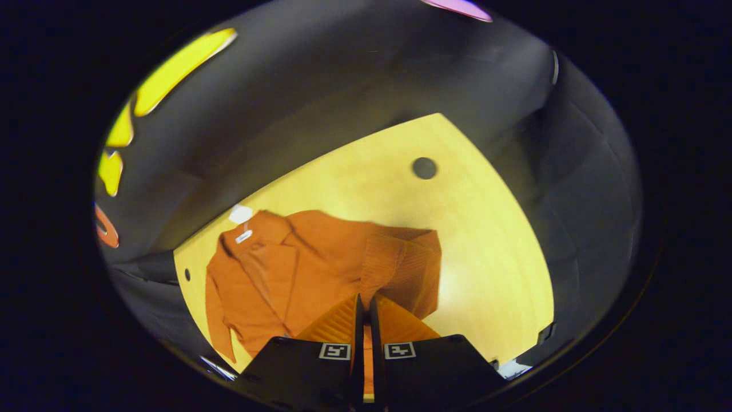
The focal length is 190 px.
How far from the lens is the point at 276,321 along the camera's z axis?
0.286 metres

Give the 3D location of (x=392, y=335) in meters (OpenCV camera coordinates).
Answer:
(0.013, 0.077, 0.078)

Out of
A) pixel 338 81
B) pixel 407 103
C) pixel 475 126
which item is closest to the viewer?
pixel 338 81

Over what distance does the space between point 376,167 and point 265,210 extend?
0.929 ft

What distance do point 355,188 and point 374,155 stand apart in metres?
0.099

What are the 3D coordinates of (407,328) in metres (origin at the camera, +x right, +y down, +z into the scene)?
(0.023, 0.078, 0.085)

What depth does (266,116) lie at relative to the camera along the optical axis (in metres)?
0.198

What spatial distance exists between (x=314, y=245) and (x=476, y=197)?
32.9 cm

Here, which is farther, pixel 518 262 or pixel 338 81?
pixel 518 262

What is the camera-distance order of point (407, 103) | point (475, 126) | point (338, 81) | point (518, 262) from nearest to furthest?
point (338, 81), point (518, 262), point (407, 103), point (475, 126)

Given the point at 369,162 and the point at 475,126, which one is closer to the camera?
the point at 369,162

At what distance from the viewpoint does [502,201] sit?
1.003 feet

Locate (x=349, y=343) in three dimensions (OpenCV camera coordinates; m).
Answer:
(-0.009, 0.076, 0.071)

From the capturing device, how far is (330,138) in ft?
1.160

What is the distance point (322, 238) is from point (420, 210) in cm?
19.0

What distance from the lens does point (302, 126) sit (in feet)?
0.885

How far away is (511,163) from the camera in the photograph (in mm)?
562

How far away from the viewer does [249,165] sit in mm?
293

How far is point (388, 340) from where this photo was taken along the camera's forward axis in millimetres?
74

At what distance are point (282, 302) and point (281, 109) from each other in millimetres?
387

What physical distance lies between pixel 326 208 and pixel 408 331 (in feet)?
1.040

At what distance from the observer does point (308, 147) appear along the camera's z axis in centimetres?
34.8

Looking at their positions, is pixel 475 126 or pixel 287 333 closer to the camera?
pixel 287 333
